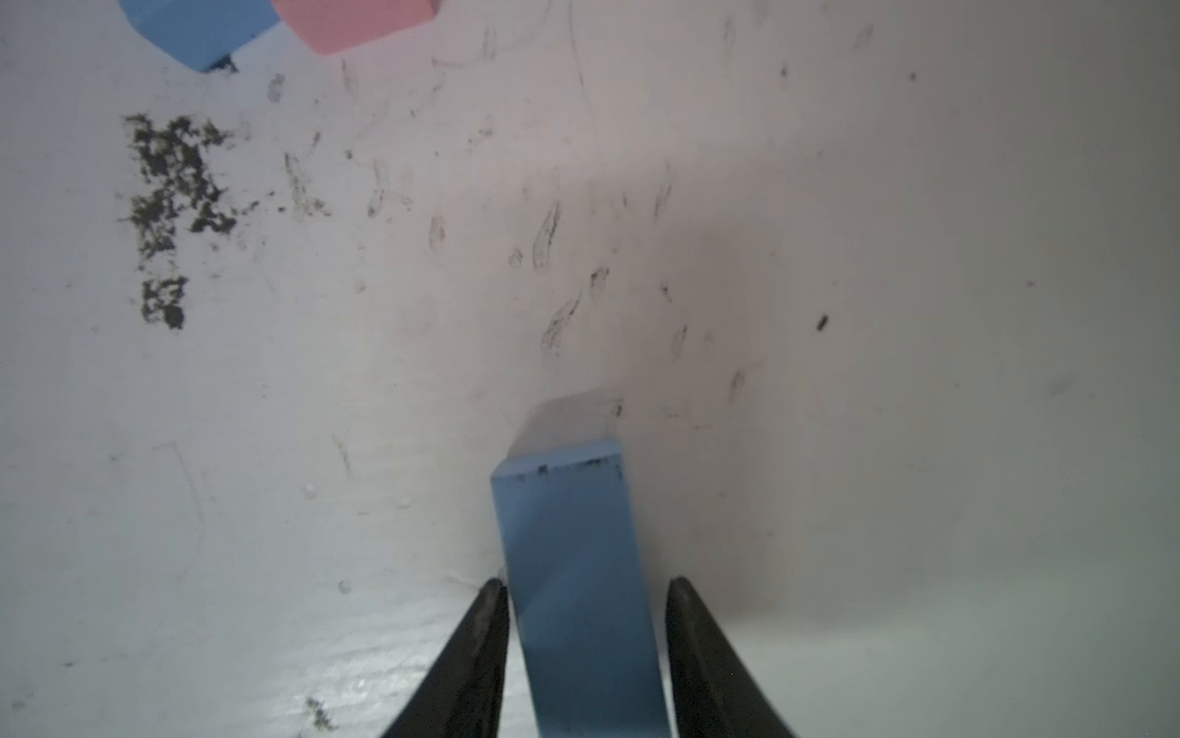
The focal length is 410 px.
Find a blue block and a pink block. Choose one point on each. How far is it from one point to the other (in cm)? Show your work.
Blue block: at (563, 508), depth: about 8.5 cm
Pink block: at (334, 24), depth: about 9.1 cm
Gap in the image plane: about 11.0 cm
Depth gap = 9.1 - 8.5 = 0.6 cm
Total distance = sqrt(gap in the image plane^2 + depth gap^2) = sqrt(11.0^2 + 0.6^2) = 11.0 cm
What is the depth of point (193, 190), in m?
0.099
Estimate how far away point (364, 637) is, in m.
0.103
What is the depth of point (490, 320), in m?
0.099
